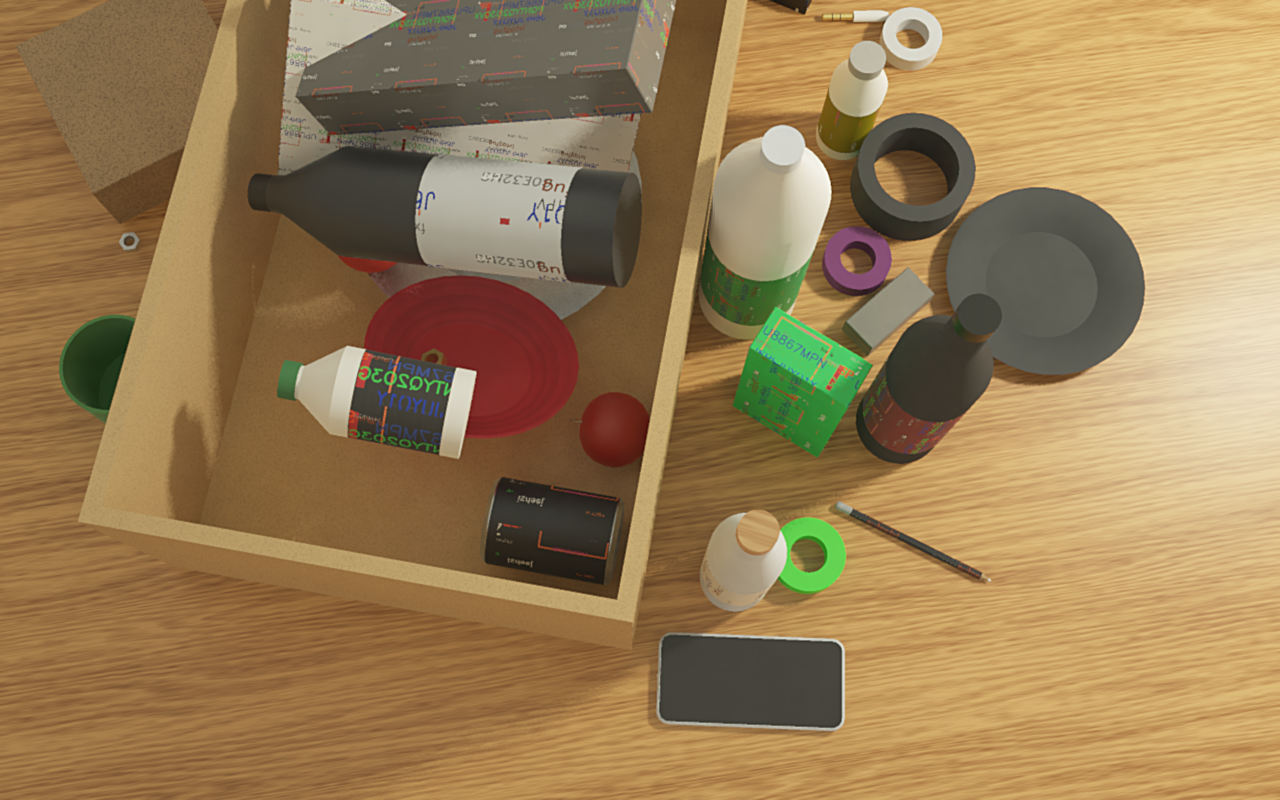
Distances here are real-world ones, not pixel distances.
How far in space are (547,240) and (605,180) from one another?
0.062m

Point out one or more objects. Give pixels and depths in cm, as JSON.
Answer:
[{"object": "pencil", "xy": [910, 541], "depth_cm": 122.3}, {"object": "block", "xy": [887, 311], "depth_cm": 125.8}]

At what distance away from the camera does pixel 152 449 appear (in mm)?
1087

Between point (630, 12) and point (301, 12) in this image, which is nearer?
point (630, 12)

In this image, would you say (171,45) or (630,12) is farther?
(171,45)

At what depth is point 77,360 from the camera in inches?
47.36

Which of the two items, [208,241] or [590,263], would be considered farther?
[208,241]

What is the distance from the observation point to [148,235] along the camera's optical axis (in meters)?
1.297

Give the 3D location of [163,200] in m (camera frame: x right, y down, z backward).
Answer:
(-0.438, -0.183, -1.303)

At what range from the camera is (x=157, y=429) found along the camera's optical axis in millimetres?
1090

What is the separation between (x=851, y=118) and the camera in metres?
1.241

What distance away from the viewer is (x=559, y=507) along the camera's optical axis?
1160mm

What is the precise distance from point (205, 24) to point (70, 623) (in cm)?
54.0

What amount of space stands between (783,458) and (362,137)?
0.450 m

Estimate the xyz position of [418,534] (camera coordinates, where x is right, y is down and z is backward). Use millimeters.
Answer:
(-191, 116, -1225)

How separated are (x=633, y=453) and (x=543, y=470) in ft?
0.299

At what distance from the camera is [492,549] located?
3.807 ft

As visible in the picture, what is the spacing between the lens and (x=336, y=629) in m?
1.206
